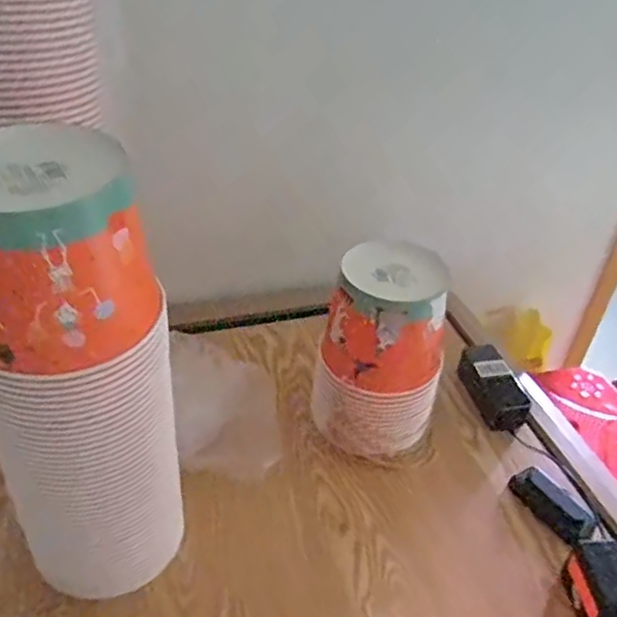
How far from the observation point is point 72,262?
1.381 ft

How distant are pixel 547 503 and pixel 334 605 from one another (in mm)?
297

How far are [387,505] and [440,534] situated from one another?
0.066 metres

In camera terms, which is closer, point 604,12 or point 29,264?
point 29,264

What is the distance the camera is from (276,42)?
1345 millimetres

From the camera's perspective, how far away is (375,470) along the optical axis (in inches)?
30.60

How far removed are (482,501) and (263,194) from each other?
0.998 meters

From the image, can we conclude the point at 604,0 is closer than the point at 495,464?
No

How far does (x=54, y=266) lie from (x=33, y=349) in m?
0.070

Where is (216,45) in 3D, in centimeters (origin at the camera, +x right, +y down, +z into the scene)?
(-19.4, -55.7, 132.8)

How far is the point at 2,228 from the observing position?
39.4cm

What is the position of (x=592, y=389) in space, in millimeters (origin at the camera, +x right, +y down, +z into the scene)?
(532, 152, 1175)

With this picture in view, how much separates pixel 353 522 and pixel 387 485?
72mm

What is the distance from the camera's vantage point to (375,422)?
2.563 ft

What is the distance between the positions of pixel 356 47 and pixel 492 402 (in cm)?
86.6

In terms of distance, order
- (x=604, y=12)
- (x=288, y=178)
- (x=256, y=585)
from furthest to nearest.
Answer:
(x=288, y=178), (x=604, y=12), (x=256, y=585)

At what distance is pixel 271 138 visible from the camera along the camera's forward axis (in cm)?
148.2

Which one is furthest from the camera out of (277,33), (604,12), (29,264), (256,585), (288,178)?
(288,178)

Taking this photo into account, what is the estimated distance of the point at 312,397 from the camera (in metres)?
0.886

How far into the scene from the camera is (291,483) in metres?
0.739

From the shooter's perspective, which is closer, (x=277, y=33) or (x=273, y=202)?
(x=277, y=33)

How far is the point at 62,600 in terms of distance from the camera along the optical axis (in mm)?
637

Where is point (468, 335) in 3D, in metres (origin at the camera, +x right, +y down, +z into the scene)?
(0.268, 0.046, 1.050)
